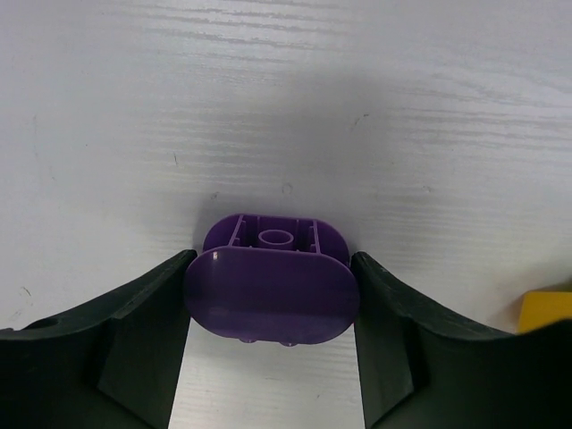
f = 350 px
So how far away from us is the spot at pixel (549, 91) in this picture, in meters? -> around 0.119 m
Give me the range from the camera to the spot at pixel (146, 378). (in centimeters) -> around 9.5 cm
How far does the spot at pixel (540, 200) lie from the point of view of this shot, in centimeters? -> around 13.4 cm
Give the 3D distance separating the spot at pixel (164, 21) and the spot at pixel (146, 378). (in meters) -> around 0.113 m
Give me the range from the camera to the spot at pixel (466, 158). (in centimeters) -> around 12.9 cm
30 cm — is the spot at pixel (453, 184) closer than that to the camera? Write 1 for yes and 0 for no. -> 1
